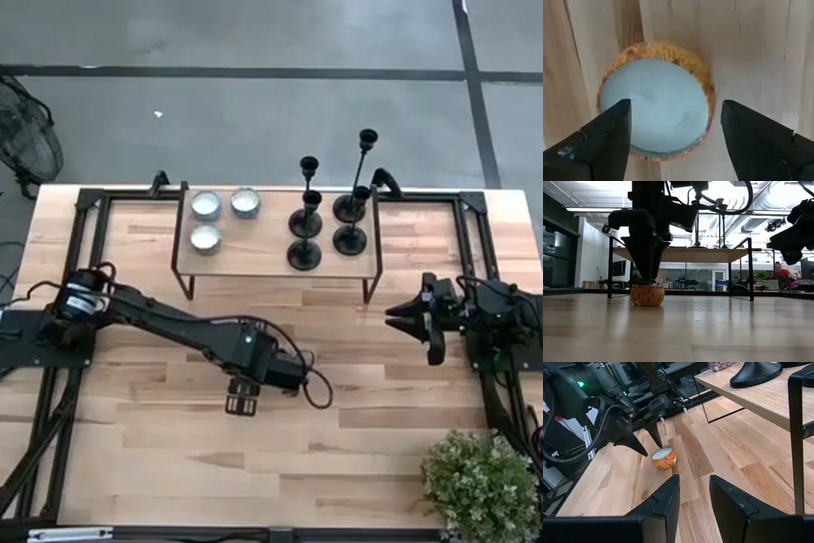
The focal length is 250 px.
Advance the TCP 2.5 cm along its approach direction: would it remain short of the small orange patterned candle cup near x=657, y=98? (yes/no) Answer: No.
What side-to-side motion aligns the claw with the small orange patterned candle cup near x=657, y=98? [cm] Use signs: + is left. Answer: 1
